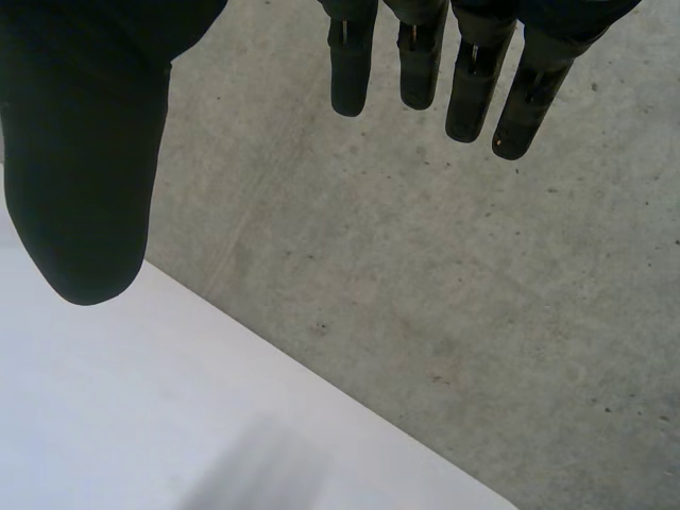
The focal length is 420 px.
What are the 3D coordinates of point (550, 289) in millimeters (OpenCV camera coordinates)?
(320, 57, 621)

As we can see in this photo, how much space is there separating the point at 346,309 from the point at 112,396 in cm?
36.6

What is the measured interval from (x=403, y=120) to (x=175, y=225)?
430mm

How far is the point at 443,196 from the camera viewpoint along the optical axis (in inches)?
25.25

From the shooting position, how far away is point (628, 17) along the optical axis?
564mm

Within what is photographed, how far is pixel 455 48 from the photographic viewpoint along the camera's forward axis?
24.21 inches

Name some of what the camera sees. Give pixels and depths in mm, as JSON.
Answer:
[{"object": "table", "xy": [129, 404], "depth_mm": 431}]

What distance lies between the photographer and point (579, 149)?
594mm

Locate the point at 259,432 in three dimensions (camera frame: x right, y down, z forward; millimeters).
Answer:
(-91, 215, 495)

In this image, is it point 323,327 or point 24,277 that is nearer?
point 24,277

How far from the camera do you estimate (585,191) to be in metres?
0.598

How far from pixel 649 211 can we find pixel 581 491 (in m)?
0.436

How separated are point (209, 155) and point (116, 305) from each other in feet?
0.950

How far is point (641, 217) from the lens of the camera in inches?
23.06

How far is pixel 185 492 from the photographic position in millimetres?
378

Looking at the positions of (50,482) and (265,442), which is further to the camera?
(265,442)

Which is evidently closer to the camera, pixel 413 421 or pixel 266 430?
pixel 266 430

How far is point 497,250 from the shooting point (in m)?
0.632
